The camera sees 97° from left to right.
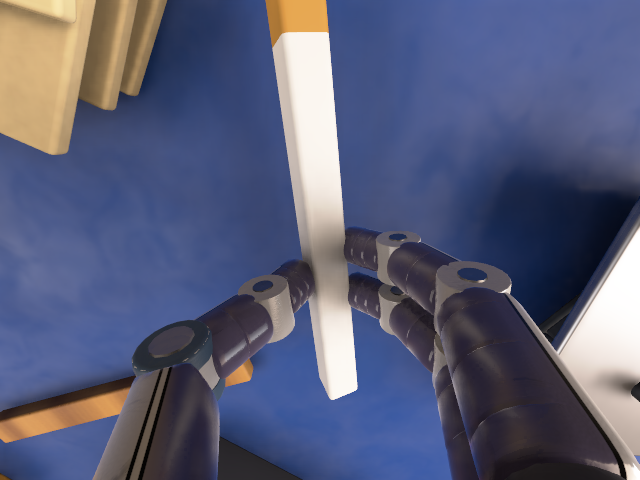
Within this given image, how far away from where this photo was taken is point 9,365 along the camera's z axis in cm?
18.4

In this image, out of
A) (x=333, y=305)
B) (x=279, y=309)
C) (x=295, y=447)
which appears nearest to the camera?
(x=279, y=309)

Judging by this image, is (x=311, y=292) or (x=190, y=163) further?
(x=190, y=163)

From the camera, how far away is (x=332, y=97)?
3.85 inches

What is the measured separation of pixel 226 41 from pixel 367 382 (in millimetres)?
218

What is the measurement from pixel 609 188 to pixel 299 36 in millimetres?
183

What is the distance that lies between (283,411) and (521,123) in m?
0.236

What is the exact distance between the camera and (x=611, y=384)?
5.74 inches

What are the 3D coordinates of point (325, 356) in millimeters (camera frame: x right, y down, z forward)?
(3, 55, 133)

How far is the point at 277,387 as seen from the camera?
0.659 feet

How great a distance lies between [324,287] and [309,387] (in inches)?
4.68

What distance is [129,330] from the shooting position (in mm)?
178

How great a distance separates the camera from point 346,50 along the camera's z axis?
4.98 inches

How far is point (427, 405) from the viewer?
214 mm

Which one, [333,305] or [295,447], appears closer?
[333,305]

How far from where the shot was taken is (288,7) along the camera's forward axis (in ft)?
0.279

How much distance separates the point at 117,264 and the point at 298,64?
0.147 meters

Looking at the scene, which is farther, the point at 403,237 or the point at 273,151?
the point at 273,151

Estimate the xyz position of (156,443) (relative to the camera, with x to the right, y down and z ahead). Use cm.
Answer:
(-3.0, 3.8, 5.2)

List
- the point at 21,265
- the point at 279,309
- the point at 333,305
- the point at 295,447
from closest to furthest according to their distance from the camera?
1. the point at 279,309
2. the point at 333,305
3. the point at 21,265
4. the point at 295,447

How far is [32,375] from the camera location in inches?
7.39

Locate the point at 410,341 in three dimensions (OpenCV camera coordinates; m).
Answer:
(0.031, 0.035, 0.096)

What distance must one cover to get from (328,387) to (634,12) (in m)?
0.222
